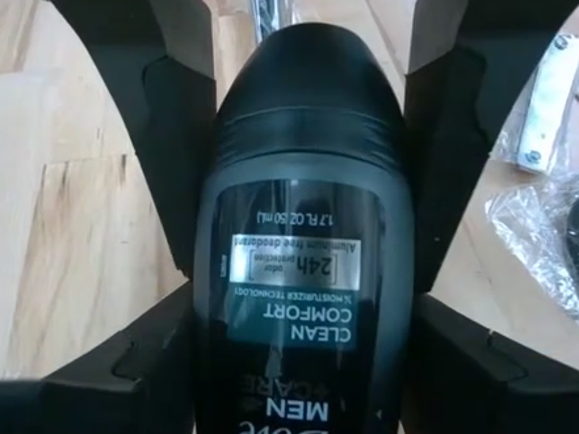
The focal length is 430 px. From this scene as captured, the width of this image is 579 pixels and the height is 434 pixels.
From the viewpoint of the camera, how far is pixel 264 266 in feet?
0.250

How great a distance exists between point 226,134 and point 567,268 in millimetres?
142

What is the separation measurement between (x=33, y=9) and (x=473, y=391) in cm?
31.2

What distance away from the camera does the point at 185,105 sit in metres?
0.083

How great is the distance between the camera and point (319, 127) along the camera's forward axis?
80 millimetres

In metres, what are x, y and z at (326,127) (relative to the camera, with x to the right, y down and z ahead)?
(0.007, -0.017, 0.080)

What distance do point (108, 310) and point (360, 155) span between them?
11.6 centimetres

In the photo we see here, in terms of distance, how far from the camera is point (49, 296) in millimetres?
153

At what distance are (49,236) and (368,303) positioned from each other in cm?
14.6

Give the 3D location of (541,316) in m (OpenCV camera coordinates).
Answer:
(0.087, 0.035, 0.152)

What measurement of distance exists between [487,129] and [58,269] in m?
0.154

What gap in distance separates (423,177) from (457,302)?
0.087m

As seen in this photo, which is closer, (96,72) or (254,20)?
(96,72)

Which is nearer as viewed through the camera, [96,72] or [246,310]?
[246,310]

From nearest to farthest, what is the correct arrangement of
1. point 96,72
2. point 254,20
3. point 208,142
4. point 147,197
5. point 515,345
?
point 515,345
point 208,142
point 147,197
point 96,72
point 254,20

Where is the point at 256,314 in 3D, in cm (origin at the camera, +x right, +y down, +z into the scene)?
(-0.6, 1.7, 7.5)

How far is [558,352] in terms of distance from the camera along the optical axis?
0.479 ft

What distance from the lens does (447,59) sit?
0.078 m

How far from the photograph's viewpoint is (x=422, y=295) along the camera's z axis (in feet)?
0.312

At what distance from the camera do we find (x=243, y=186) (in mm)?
80

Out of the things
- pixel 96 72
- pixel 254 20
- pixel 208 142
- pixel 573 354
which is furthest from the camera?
pixel 254 20

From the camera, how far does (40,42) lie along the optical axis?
23.8 cm

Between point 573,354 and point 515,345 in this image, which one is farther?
point 573,354
